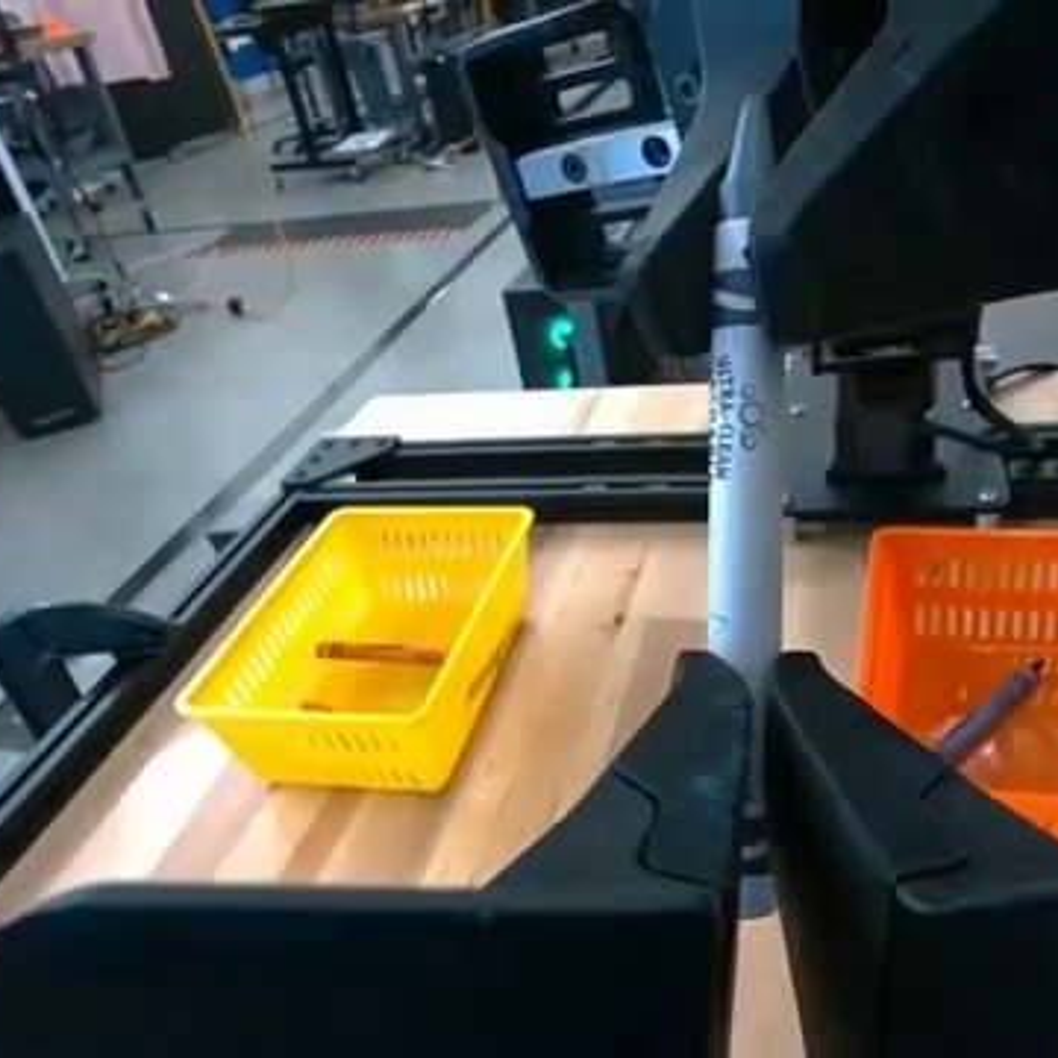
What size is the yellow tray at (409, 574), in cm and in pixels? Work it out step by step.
True size ~ 12.3 cm
Opposite edges: (231, 637), (507, 652)
Size in pixels = sqrt((507 - 231)**2 + (652 - 637)**2) = 276 px
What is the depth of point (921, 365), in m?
0.493
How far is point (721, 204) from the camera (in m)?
0.106
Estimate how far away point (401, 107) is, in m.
5.615
